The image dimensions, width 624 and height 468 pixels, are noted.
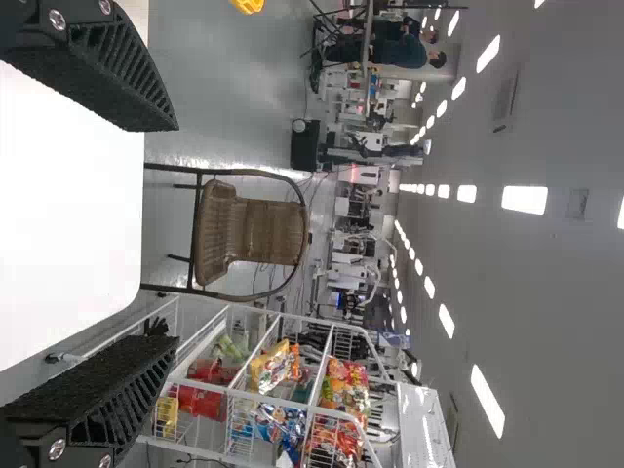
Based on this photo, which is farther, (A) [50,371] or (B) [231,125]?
(B) [231,125]

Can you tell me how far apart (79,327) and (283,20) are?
3.71 meters

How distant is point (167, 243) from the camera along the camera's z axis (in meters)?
2.01

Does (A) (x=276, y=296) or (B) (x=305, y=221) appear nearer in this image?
(B) (x=305, y=221)

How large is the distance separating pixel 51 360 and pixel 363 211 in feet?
26.45

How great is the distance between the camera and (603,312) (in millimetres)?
2683

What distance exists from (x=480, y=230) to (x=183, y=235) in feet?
15.72

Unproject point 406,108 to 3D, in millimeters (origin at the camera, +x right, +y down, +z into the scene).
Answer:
(2613, -3599, 11182)

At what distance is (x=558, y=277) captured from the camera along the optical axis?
10.958ft

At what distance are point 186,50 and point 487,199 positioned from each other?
483.6 cm

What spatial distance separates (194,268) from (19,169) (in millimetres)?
1125

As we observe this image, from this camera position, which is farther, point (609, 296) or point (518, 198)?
point (518, 198)

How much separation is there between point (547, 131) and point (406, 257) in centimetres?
637.1

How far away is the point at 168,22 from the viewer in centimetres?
178.1

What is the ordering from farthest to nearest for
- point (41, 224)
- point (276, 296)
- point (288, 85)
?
point (276, 296), point (288, 85), point (41, 224)

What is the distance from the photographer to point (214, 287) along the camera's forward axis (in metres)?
2.81

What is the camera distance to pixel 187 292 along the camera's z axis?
1.52 meters

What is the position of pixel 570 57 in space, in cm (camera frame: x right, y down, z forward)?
(240.8, -166.0, 360.2)

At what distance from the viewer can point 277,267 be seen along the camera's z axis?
4597mm

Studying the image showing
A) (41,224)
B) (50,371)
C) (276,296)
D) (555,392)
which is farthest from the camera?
(276,296)

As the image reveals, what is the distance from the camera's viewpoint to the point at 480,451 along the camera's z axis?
4.64 metres

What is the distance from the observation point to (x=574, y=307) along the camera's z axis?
304.7 centimetres

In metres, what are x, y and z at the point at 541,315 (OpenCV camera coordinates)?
(2.103, 0.784, 3.561)
